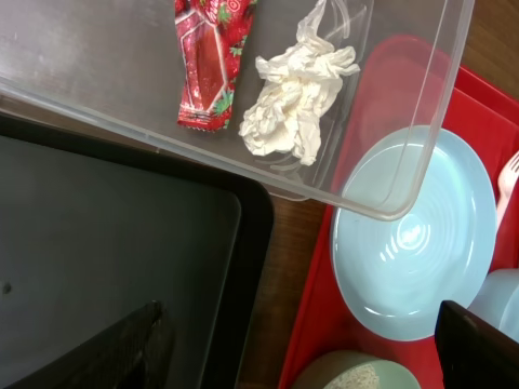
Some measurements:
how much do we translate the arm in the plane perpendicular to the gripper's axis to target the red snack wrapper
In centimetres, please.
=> 5.7 cm to the left / 7.4 cm up.
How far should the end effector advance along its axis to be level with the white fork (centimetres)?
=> Around 27.4 cm.
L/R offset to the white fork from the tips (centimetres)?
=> 22.0 cm to the right.
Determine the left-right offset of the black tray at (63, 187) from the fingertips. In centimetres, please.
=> 13.9 cm to the left.
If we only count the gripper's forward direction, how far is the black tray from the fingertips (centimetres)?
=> Around 11.0 cm.
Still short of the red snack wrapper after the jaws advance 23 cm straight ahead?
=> Nope.
